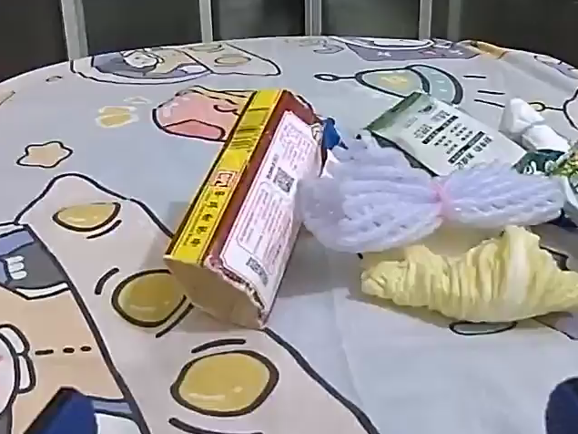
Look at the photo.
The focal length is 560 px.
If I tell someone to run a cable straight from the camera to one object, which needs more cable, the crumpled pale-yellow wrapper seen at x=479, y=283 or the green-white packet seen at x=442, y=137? The green-white packet.
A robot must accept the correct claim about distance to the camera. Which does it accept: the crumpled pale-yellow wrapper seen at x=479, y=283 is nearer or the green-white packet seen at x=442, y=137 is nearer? The crumpled pale-yellow wrapper is nearer.
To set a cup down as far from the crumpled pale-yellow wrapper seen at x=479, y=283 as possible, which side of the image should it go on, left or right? Left.
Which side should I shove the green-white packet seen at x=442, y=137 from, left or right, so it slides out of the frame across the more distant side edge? Right.
